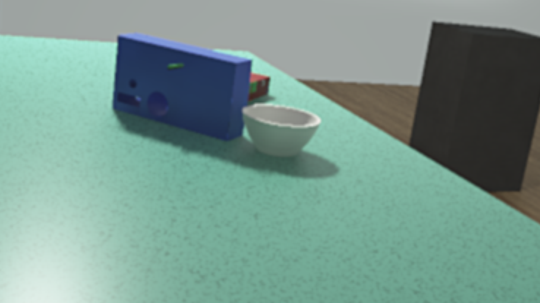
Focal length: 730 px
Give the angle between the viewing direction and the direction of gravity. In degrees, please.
73°

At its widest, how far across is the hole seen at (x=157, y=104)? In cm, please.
2.8 cm

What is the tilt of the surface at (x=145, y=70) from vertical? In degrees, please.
0°

